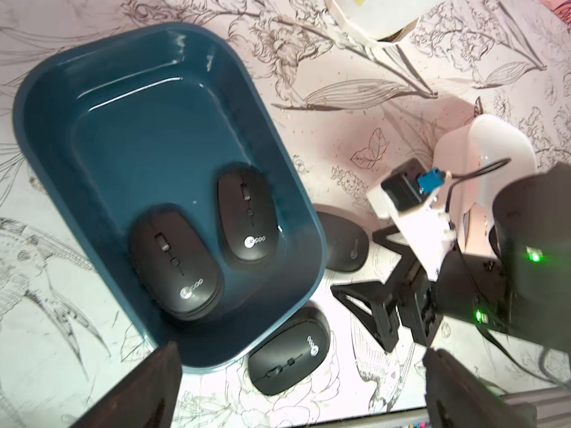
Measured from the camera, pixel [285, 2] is 32.9 cm away.
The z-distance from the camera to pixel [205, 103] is 29.1 cm.
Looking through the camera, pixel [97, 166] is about 26.0 cm away.
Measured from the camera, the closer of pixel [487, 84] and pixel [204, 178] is pixel [204, 178].
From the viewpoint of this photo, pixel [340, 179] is 35.6 cm away.
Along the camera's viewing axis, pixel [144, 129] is 27.3 cm out.
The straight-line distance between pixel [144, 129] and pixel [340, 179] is 21.9 cm.
